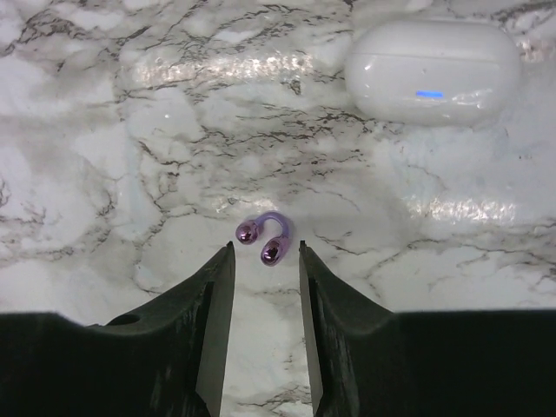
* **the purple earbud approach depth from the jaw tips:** 3.1 centimetres
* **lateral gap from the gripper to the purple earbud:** left 1.1 centimetres
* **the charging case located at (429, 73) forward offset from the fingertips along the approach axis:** 4.3 centimetres
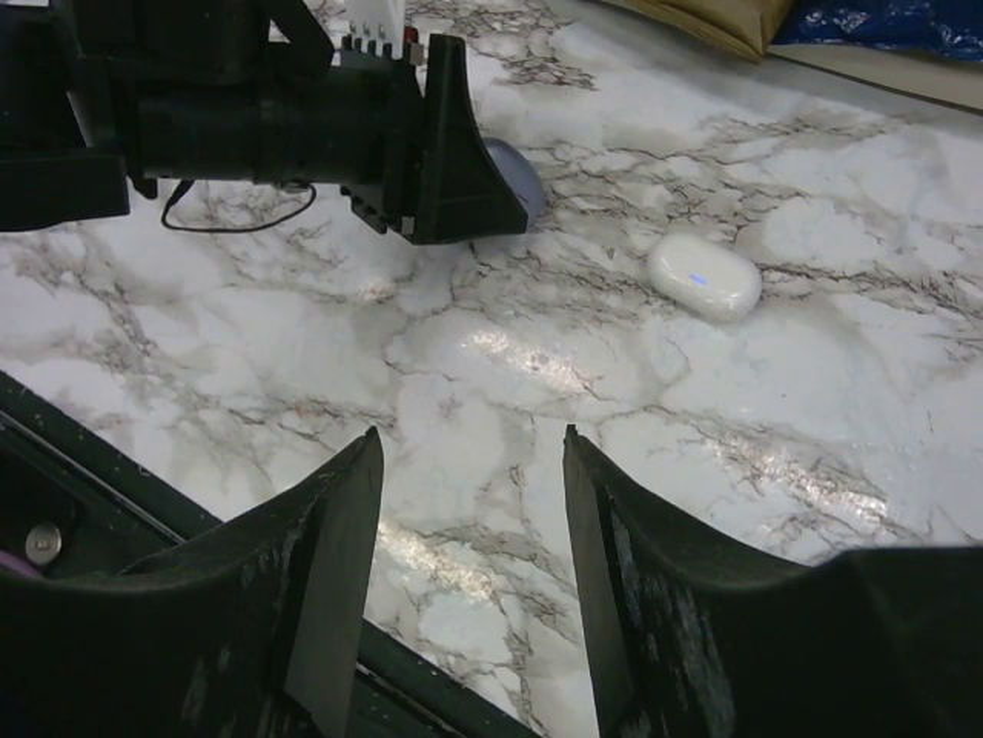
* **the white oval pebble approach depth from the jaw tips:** 18.6 centimetres
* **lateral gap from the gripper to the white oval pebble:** right 12.0 centimetres
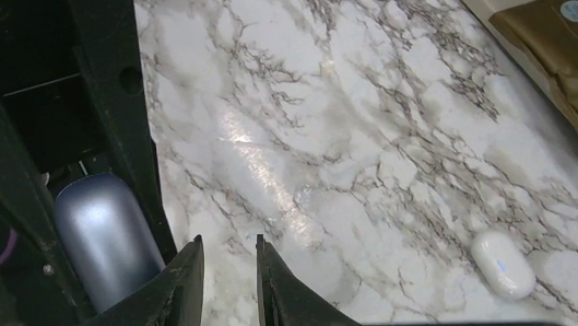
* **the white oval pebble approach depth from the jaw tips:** 11.7 centimetres
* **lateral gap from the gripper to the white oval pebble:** right 24.3 centimetres
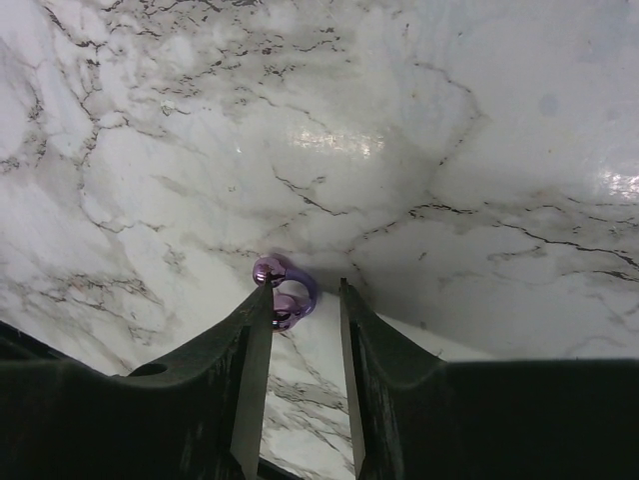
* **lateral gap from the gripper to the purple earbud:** left 0.7 centimetres
